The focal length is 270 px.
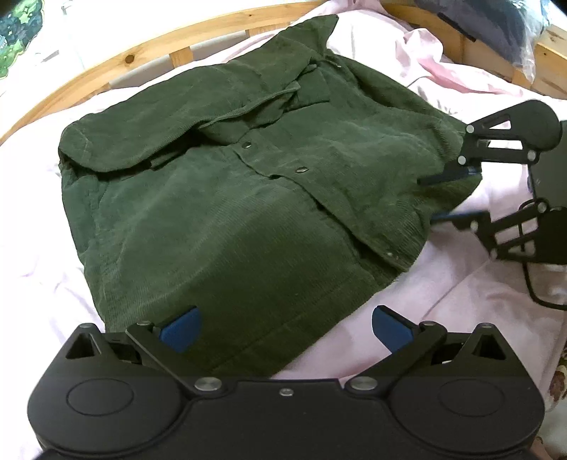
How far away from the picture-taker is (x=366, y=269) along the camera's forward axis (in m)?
0.23

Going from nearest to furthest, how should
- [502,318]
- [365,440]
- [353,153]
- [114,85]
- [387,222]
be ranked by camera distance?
[365,440]
[502,318]
[387,222]
[353,153]
[114,85]

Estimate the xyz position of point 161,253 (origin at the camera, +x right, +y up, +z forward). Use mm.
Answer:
(-116, -2, 227)

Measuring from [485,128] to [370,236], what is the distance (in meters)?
0.17

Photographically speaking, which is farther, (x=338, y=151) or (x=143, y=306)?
(x=338, y=151)

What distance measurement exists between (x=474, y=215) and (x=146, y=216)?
1.097 ft

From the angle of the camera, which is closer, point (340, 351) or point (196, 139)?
point (340, 351)

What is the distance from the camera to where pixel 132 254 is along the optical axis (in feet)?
0.76

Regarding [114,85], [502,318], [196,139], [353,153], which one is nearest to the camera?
[502,318]

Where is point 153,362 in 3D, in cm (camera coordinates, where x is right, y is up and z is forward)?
(-4.2, -3.5, 7.2)

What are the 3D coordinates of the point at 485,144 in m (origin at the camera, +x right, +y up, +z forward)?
(0.199, 0.108, 0.204)

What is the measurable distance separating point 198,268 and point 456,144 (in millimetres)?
364

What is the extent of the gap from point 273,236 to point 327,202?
6.6 centimetres

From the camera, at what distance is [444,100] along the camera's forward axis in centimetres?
37.1

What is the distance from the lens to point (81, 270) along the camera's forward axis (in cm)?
21.5

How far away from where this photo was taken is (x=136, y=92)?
0.41 m

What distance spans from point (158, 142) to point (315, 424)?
36.3cm

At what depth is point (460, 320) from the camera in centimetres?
18.6

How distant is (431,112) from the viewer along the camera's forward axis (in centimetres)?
36.1

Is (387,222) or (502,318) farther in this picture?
(387,222)

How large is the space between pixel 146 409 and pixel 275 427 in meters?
0.03

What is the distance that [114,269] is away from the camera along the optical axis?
226 mm

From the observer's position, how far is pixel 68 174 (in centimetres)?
26.6
